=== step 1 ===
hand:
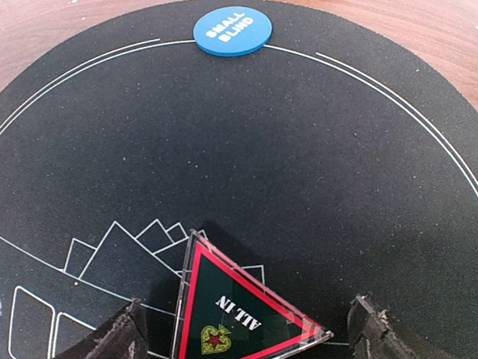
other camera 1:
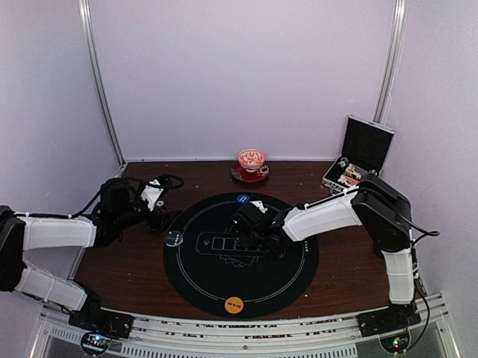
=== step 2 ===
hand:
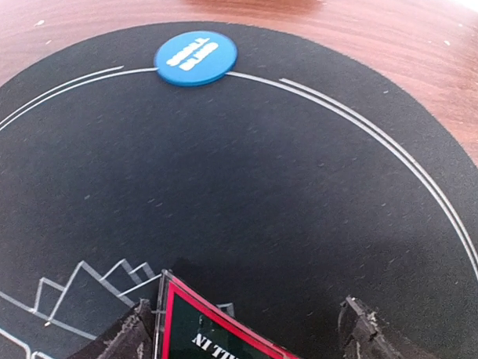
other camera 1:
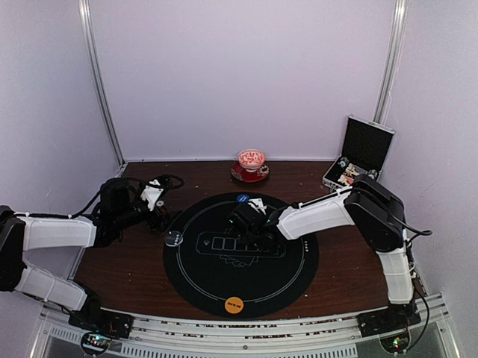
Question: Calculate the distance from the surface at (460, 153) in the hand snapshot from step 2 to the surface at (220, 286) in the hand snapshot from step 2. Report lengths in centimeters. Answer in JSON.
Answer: {"answer_cm": 16.5}

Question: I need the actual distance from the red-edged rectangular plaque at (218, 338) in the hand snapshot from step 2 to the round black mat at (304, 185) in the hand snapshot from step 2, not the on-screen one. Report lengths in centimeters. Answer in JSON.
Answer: {"answer_cm": 7.6}

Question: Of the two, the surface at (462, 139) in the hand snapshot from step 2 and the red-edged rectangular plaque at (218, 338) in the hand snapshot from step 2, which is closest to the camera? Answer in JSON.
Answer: {"answer": "red-edged rectangular plaque at (218, 338) in the hand snapshot from step 2"}

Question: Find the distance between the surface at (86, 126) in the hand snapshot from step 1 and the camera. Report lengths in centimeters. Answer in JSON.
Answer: {"answer_cm": 13.3}

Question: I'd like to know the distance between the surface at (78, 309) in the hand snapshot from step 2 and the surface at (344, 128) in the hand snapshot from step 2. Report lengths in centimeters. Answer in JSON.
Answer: {"answer_cm": 15.9}

